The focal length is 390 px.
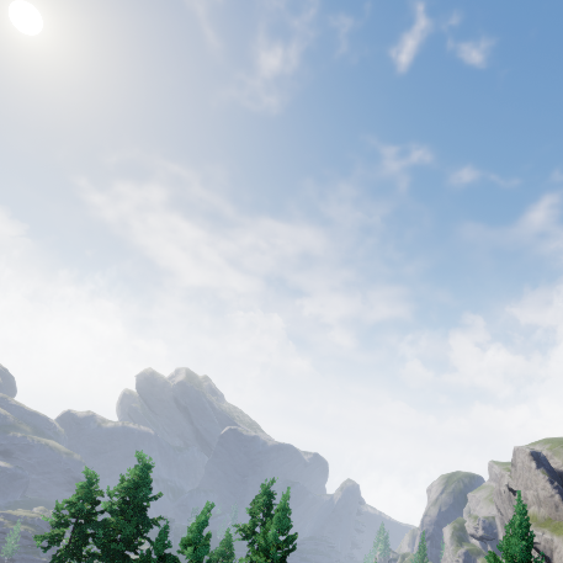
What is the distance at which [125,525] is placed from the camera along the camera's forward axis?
28328 millimetres

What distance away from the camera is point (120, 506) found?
29.6 m

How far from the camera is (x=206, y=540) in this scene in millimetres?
25847

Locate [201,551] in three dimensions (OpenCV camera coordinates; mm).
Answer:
(-5162, 17914, 24812)

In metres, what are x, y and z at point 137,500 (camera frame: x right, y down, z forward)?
(-10.97, 17.15, 30.01)

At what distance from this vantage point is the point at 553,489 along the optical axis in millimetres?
58684

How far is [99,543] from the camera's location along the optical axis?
27.5m

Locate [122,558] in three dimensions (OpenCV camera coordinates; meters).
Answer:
(-11.32, 20.15, 27.62)

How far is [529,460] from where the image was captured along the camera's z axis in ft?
213

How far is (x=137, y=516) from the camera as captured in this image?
28969 millimetres

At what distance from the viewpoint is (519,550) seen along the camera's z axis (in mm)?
19774

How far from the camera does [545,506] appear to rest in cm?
5999

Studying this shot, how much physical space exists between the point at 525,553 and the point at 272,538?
1807 centimetres
